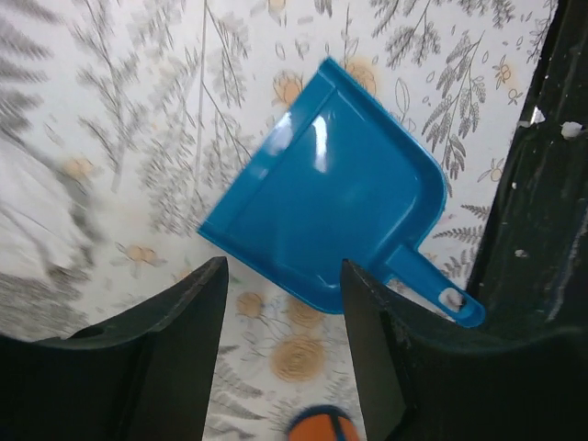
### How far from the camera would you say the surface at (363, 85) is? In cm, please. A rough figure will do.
21 centimetres

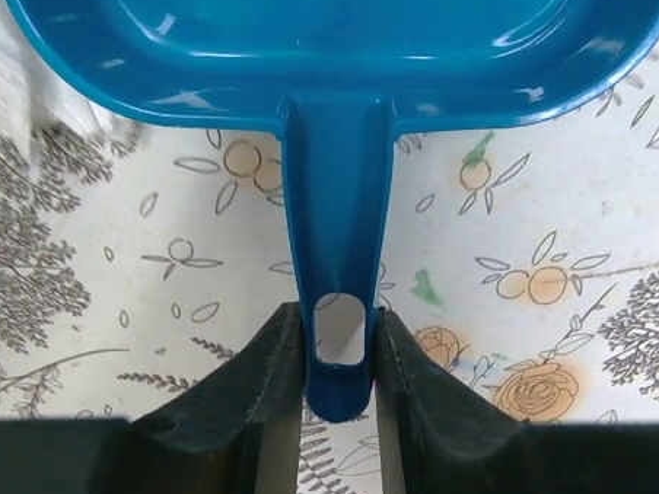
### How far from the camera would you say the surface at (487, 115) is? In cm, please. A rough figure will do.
10 centimetres

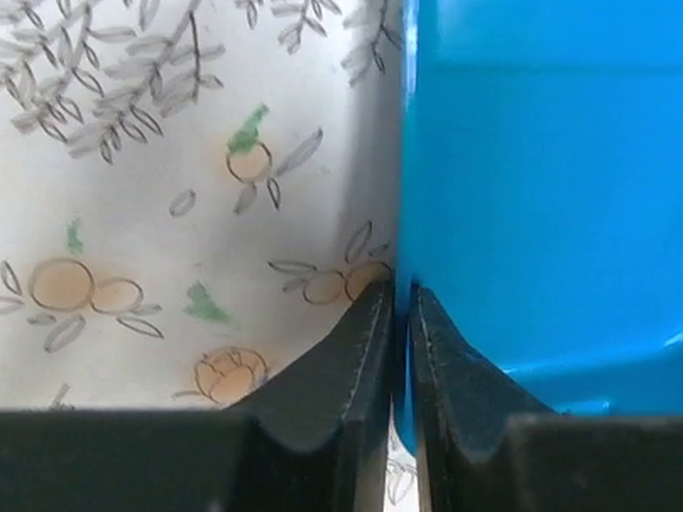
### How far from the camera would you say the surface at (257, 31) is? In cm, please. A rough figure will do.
11 centimetres

